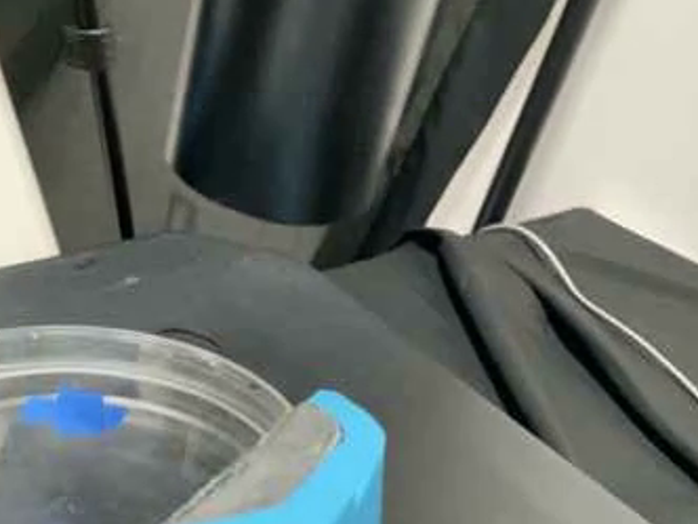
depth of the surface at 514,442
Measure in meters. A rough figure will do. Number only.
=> 0.27
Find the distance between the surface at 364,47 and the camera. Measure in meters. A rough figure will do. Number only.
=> 0.17
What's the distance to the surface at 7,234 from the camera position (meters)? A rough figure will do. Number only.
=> 0.29
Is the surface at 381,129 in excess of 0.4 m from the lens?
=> No.
